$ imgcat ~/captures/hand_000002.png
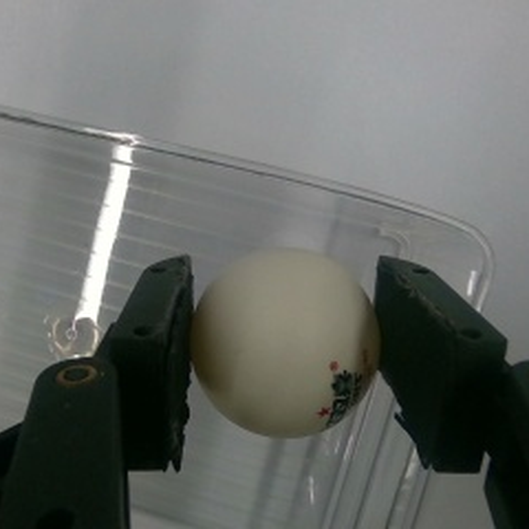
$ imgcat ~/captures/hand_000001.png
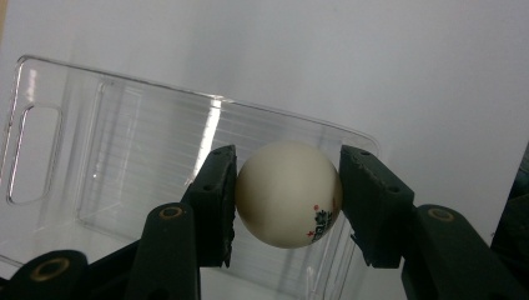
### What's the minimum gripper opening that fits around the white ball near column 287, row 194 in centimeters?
around 3.3cm

